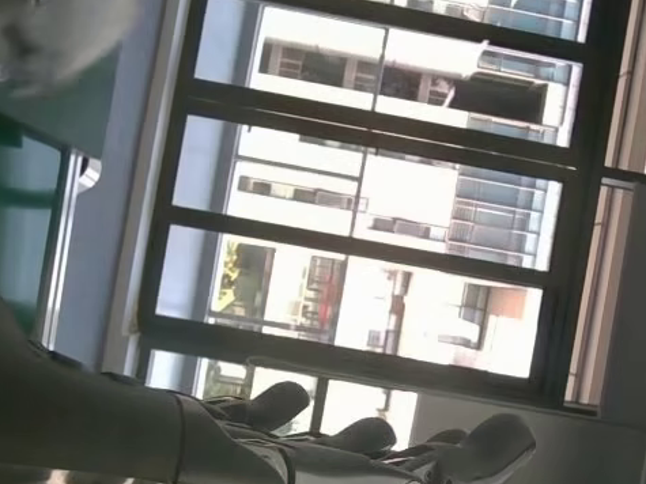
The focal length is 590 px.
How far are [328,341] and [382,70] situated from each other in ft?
3.935

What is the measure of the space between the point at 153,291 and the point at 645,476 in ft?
6.842

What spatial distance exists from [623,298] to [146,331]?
198.9 cm

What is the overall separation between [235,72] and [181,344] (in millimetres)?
1210

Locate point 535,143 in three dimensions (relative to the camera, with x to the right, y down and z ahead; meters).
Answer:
(0.885, -0.410, 2.399)

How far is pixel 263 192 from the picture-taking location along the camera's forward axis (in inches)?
102.61

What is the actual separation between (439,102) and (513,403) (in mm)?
1292

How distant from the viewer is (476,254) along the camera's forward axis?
7.992 feet

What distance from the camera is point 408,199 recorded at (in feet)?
8.242

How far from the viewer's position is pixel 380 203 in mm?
2535

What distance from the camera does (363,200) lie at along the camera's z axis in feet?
8.360

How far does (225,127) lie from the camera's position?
8.713 ft

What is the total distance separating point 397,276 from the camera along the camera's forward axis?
2.482 m

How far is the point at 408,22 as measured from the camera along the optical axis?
8.382 feet

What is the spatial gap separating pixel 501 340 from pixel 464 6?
4.665 feet

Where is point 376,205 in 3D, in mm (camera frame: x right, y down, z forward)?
(234, -153, 2537)

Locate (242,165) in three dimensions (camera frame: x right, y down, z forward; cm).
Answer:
(-34.3, -33.2, 262.8)

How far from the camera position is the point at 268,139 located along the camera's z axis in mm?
2626
